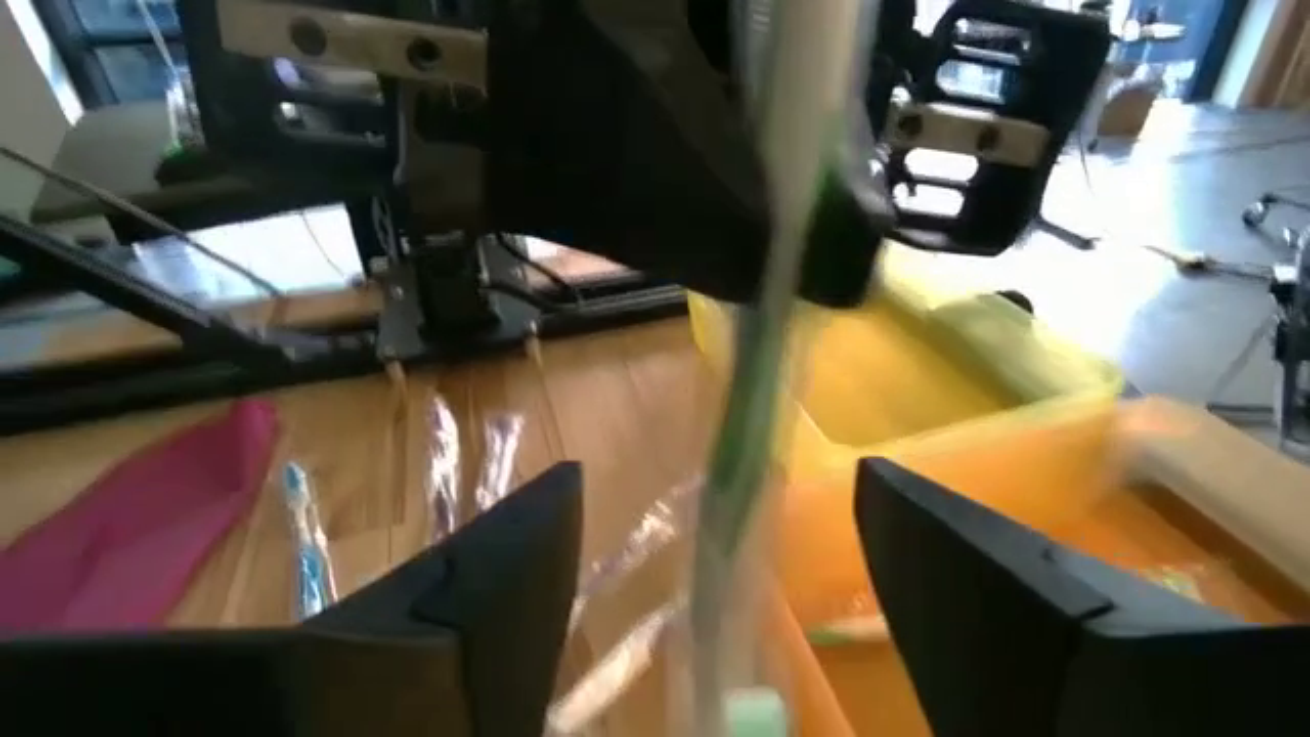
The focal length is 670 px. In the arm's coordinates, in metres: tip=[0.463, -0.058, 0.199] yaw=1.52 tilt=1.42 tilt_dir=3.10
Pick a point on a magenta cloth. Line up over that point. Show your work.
Magenta cloth: at (97, 570)
Spot straight below the gripper: (733, 480)
Error right in the image ≈ -0.327 m
Error up in the image ≈ 0.166 m (as if seen from straight overhead; perspective puts the point's pixel below the landing spot)
Image right, in the arm's axes = (cos(yaw), sin(yaw)) = (cos(1.52), sin(1.52)) = (0.051, 0.999)
Image up, in the arm's axes = (-sin(yaw), cos(yaw)) = (-0.999, 0.051)
Move = error right × image right + error up × image up = -0.327 × (0.051, 0.999) + 0.166 × (-0.999, 0.051) = (-0.183, -0.318) m
New position = tip + move = (0.463, -0.058) + (-0.183, -0.318) = (0.280, -0.376) m
Distance to move = √((-0.183)² + (-0.318)²) = 0.367 m
Already lined up (within 0.02 m)? 0.367 ≥ 0.02, so no
